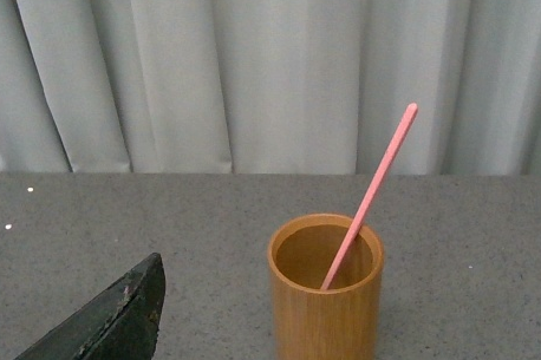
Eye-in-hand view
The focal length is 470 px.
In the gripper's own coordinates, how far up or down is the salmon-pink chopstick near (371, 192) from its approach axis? The gripper should go 0.119 m down.
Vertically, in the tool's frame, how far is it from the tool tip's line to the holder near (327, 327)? Move 0.179 m down.
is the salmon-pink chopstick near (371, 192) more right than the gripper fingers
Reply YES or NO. YES
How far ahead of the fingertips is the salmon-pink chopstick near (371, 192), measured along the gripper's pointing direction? I'd say 0.203 m.
